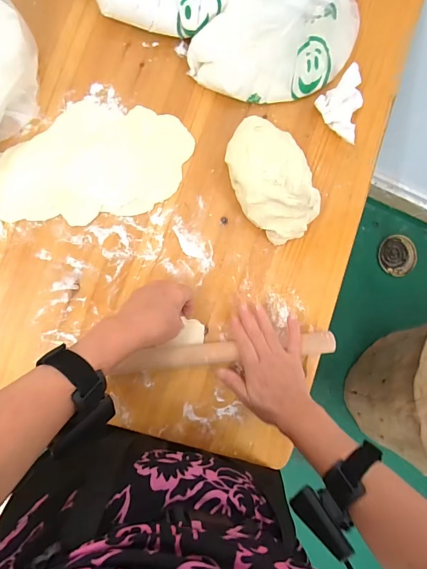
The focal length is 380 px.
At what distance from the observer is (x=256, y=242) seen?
0.510 metres

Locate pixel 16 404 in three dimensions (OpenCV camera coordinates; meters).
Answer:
(-0.153, 0.093, 0.292)

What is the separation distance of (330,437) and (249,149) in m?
0.341

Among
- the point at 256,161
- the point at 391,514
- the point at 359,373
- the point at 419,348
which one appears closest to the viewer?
the point at 391,514

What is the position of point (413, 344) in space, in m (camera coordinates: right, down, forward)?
(0.548, 0.165, 1.030)

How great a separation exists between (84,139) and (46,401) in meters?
0.313

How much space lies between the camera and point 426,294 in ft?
4.412

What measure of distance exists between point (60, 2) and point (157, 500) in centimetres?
58.4

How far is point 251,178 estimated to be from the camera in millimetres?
461

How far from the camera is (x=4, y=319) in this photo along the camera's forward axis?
0.448 m

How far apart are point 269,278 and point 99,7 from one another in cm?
41.0

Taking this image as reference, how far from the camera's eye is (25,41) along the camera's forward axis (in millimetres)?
413

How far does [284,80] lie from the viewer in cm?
49.8

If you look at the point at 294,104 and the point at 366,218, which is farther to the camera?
the point at 366,218

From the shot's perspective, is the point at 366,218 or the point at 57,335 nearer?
the point at 57,335

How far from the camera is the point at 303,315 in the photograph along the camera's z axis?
1.696 ft

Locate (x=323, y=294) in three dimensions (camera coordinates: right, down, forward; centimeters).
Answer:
(15.3, 1.4, 52.1)

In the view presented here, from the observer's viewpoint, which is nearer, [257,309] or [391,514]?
[391,514]

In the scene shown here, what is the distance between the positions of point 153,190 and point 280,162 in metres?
0.164

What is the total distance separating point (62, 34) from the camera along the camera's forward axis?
479 millimetres

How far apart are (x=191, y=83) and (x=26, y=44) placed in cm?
19.7

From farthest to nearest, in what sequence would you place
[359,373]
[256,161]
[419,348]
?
[359,373] → [419,348] → [256,161]

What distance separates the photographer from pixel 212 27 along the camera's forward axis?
0.475 m
